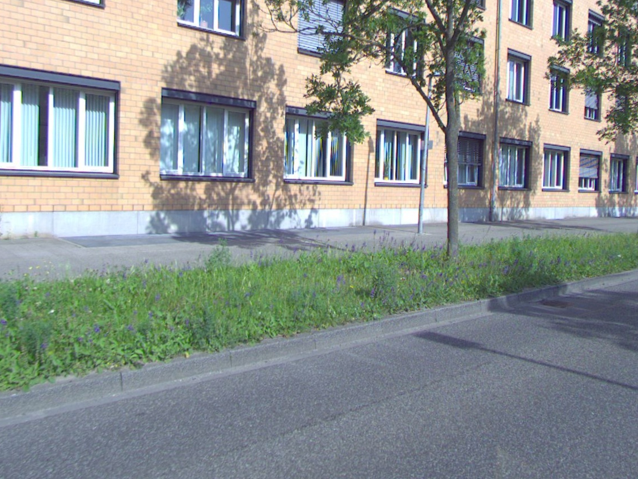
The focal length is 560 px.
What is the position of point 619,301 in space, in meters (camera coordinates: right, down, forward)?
(4.33, 0.85, 8.51)

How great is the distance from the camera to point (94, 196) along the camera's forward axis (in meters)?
11.8

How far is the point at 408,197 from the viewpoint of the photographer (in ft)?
62.6

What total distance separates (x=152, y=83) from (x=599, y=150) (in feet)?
81.3

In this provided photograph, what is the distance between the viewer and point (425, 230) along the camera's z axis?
648 inches

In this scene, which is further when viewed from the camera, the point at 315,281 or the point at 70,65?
the point at 70,65

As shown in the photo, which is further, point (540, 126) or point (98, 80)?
point (540, 126)

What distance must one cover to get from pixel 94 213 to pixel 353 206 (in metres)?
8.06

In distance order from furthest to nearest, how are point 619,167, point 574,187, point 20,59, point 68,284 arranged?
point 619,167
point 574,187
point 20,59
point 68,284

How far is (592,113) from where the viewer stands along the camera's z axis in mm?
29823

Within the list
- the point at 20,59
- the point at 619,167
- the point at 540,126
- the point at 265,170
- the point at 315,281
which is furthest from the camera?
the point at 619,167

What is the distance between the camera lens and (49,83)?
442 inches

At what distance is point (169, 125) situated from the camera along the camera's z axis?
13.5m

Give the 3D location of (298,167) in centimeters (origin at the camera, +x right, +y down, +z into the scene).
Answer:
(-60, -203, 1628)

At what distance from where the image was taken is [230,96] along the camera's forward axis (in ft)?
45.8

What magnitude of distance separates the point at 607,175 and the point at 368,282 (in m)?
26.6

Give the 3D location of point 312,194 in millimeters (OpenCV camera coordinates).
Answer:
(-213, -1240, 16111)

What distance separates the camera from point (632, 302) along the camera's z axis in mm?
8373

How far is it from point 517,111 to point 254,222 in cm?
1401

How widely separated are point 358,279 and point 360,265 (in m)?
0.63

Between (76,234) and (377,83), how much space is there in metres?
10.3

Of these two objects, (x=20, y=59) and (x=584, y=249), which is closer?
(x=20, y=59)

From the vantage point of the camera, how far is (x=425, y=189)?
1967 centimetres
